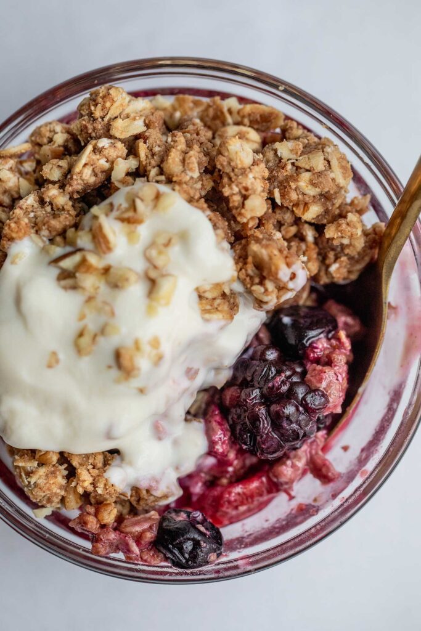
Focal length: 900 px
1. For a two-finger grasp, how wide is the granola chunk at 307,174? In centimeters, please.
1.8 cm
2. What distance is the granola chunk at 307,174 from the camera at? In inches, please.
7.8 in
